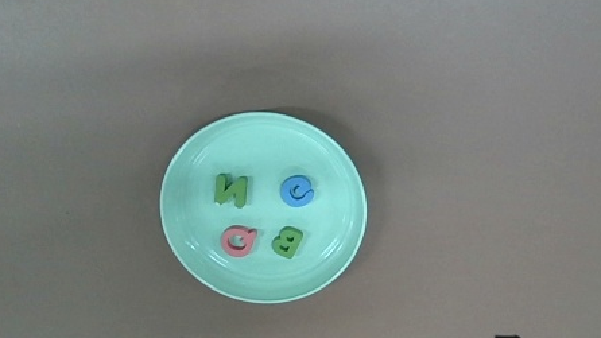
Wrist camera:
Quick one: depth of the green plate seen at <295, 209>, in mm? Roughly 529 mm.
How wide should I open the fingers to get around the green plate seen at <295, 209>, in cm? Maybe 19.7 cm.
